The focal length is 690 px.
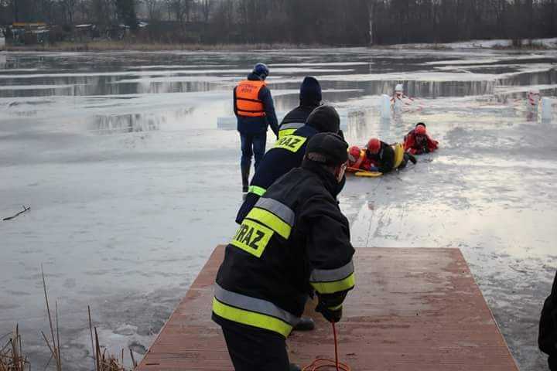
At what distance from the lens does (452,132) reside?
45.2ft

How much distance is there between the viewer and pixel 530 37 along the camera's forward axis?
62031 mm

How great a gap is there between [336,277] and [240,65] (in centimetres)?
3669

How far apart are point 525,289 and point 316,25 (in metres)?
74.0

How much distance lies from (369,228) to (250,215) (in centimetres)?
440

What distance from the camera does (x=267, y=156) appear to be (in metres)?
4.85

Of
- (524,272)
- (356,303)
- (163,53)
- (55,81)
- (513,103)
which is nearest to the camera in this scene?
(356,303)

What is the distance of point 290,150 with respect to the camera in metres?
4.71

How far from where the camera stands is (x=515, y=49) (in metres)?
53.4

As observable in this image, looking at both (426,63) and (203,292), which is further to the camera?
(426,63)

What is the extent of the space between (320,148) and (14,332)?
3003 mm

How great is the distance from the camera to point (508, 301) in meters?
5.36

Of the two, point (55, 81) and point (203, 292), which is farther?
point (55, 81)

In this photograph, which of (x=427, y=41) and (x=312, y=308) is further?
(x=427, y=41)

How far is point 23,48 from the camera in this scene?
66000 mm

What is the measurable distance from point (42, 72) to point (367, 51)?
99.7ft

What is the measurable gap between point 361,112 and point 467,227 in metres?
9.74

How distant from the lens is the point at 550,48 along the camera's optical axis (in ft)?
173

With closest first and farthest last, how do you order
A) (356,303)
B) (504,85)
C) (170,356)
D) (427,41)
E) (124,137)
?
1. (170,356)
2. (356,303)
3. (124,137)
4. (504,85)
5. (427,41)

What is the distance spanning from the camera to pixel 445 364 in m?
4.00

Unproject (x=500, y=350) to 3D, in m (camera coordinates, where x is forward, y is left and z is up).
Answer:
(4.14, -1.33, -0.99)

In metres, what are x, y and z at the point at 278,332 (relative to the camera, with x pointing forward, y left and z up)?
(3.11, 0.00, -0.66)

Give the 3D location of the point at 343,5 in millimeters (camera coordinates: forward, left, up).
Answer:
(78125, -7401, 20363)
